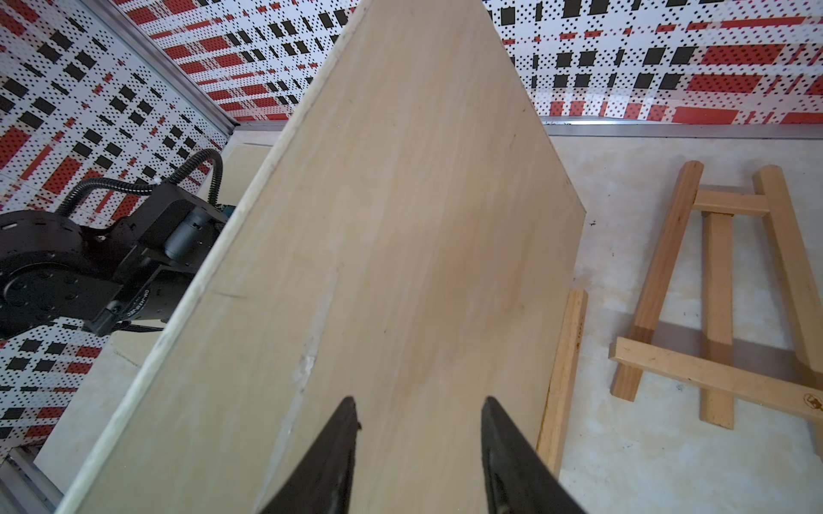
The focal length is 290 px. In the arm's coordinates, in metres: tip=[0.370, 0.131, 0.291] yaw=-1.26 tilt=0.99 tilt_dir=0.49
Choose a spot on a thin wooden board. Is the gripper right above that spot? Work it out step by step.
Thin wooden board: at (381, 284)
Where the gripper would land: (460, 419)
Offset right in the image ≈ -0.024 m
Offset up in the image ≈ 0.055 m
Image right, in the arm's axes = (cos(yaw), sin(yaw)) = (cos(-1.26), sin(-1.26)) = (0.306, -0.952)
Image up, in the arm's axes = (-sin(yaw), cos(yaw)) = (0.952, 0.306)
Move = offset right × image right + offset up × image up = -0.024 × (0.306, -0.952) + 0.055 × (0.952, 0.306) = (0.045, 0.040) m
New position = tip + move = (0.370, 0.131) + (0.045, 0.040) = (0.415, 0.171) m
Length of the move = √(0.045² + 0.040²) = 0.060 m
Lined up (within 0.02 m)? 0.060 ≥ 0.02, so no
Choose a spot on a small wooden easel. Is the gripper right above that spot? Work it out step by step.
Small wooden easel: at (710, 372)
Where the gripper would land: (460, 419)
Offset right in the image ≈ 0.209 m
Offset up in the image ≈ 0.037 m
Image right, in the arm's axes = (cos(yaw), sin(yaw)) = (cos(-1.26), sin(-1.26)) = (0.306, -0.952)
Image up, in the arm's axes = (-sin(yaw), cos(yaw)) = (0.952, 0.306)
Move = offset right × image right + offset up × image up = 0.209 × (0.306, -0.952) + 0.037 × (0.952, 0.306) = (0.099, -0.188) m
New position = tip + move = (0.370, 0.131) + (0.099, -0.188) = (0.469, -0.057) m
Length of the move = √(0.099² + (-0.188)²) = 0.212 m
Lined up (within 0.02 m)? 0.212 ≥ 0.02, so no
